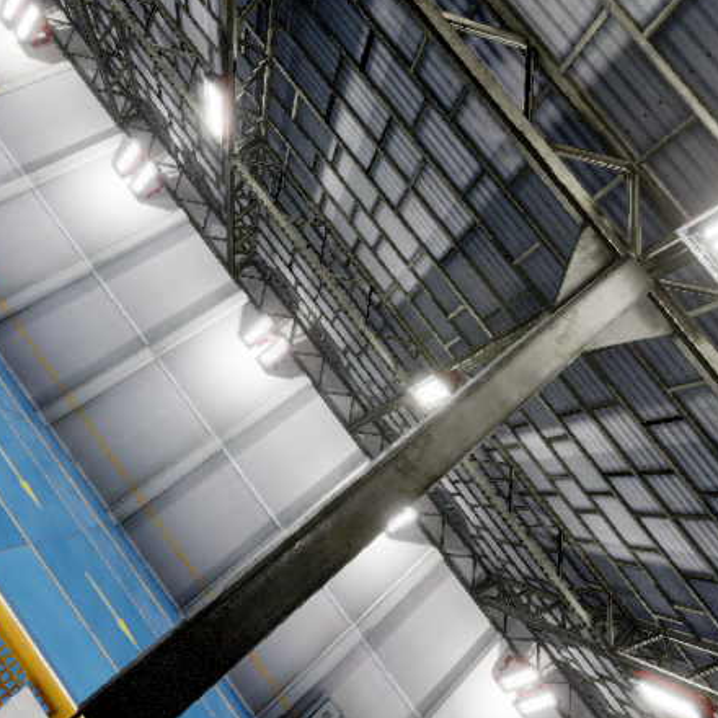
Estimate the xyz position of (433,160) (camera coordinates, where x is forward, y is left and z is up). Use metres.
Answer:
(8.77, -1.27, 3.38)

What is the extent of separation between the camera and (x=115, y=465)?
1786cm

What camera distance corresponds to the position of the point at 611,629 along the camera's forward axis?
40.9ft

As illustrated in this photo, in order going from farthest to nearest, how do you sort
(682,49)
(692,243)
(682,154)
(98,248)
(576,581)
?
(98,248), (576,581), (682,154), (682,49), (692,243)

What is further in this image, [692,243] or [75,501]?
[75,501]

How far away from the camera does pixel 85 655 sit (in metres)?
9.30

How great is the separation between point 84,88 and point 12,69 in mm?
2739

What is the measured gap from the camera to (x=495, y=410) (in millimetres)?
4606

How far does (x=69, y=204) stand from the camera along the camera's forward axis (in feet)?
64.3

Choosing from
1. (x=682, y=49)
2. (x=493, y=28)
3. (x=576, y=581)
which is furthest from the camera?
(x=576, y=581)

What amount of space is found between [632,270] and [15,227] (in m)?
20.8

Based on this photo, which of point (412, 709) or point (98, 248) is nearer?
point (412, 709)

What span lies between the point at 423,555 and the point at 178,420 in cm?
1011

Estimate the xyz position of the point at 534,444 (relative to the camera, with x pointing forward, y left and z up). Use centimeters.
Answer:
(1170, -396, -191)

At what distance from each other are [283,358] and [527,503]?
10348 mm

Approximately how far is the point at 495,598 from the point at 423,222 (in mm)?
15492

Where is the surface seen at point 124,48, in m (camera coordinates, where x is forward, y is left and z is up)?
(17.80, 8.01, 10.67)

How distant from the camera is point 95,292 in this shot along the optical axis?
19050 mm

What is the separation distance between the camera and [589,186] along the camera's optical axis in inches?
263

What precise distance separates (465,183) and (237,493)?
45.6 feet

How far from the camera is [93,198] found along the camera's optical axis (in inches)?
782

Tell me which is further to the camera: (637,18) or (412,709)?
(412,709)

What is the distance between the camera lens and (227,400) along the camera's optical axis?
1918cm
